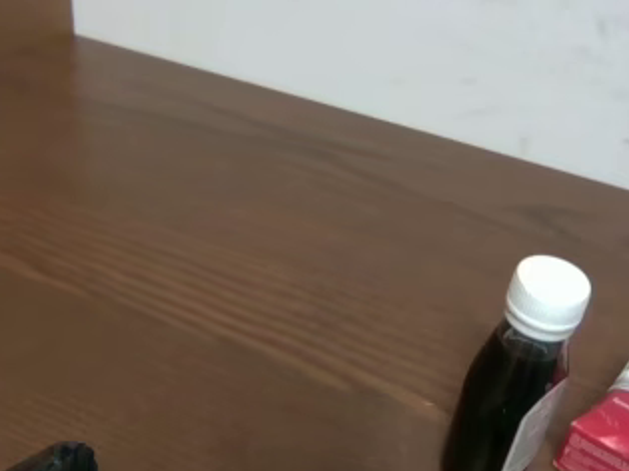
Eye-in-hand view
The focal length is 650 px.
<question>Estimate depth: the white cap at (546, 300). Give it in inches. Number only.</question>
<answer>9.4</answer>
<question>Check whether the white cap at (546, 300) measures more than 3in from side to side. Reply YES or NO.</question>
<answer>NO</answer>
